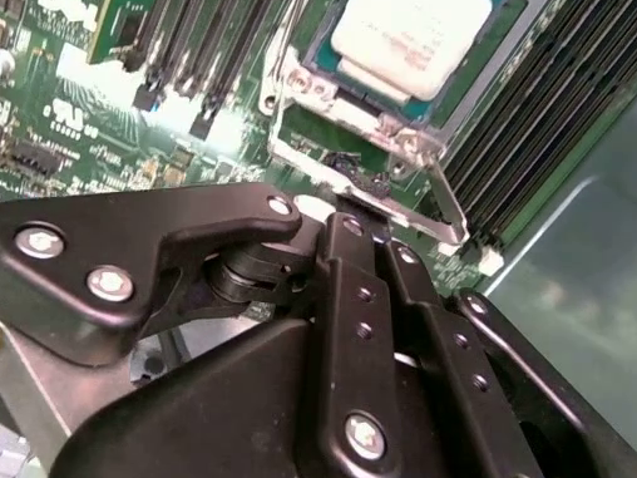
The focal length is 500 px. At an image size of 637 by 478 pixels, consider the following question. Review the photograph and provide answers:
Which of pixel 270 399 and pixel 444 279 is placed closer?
pixel 270 399

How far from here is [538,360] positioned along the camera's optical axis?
110 millimetres

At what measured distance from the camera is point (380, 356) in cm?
7.9

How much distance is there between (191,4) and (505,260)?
0.527ft

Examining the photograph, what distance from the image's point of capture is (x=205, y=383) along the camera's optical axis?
0.068 m

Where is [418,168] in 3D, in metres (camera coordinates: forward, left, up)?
(0.198, -0.039, 0.028)

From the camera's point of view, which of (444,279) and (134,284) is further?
(444,279)

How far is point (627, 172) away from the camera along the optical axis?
179 millimetres

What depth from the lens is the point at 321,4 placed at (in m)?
0.163

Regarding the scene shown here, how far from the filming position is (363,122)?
18.2 centimetres

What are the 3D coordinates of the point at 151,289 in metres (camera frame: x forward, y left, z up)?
(0.074, 0.025, -0.007)

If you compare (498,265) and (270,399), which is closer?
(270,399)

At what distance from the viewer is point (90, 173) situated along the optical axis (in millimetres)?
194

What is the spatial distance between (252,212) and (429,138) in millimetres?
103

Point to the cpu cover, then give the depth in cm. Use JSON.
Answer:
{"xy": [352, 118], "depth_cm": 18.1}

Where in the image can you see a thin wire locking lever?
[445,201]

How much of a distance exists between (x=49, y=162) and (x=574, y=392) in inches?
7.44

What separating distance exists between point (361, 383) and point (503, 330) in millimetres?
57

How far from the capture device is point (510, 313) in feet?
0.668
